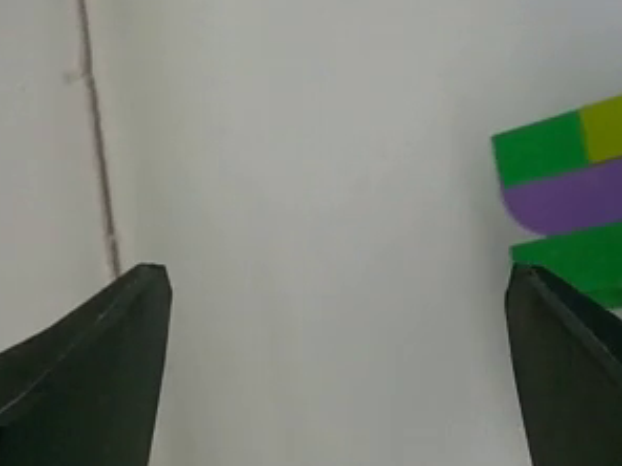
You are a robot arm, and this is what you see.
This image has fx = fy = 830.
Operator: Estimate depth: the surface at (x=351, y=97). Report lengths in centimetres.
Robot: The depth is 35.6 centimetres.
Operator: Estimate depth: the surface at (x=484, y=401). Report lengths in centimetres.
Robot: The surface at (x=484, y=401) sits about 30.4 centimetres away.
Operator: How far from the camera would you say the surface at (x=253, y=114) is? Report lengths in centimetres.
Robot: 39.3 centimetres from the camera.
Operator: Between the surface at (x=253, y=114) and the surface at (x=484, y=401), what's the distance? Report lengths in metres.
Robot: Roughly 0.173 metres in a straight line.
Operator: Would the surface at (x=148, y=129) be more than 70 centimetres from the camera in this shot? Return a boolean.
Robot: False
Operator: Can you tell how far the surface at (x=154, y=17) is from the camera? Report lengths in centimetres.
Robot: The surface at (x=154, y=17) sits about 44.8 centimetres away.
